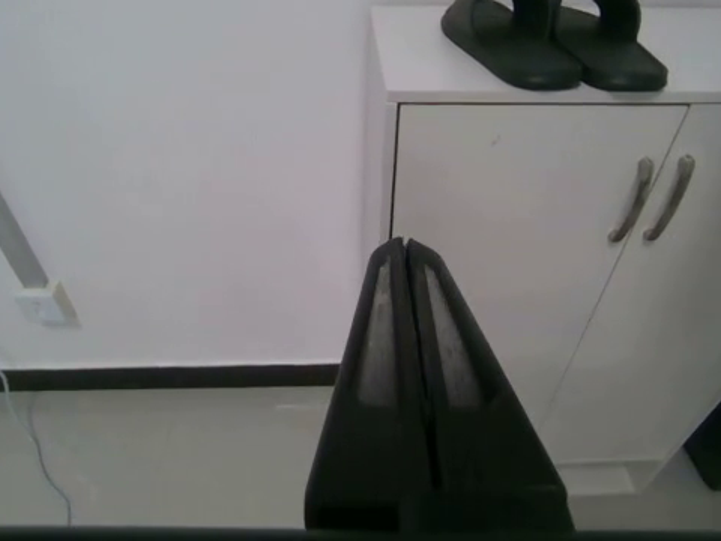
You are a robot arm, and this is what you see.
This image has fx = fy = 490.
checking depth order, point <481, 176> or point <346, 269> nearer the camera?
=> Point <481, 176>
How far does point <17, 42> lie from the point of view of this shot in centimeters?
=> 57.4 cm
how far away is point <63, 334> from the camera in this shot
Measure in centimeters.
=> 88.4 cm
Say which is more distant from the camera: point <556, 142> or point <126, 328>.
=> Point <126, 328>
Tell me the distance between the camera and point <555, 206>. Measure in centimeters.
=> 44.3 cm
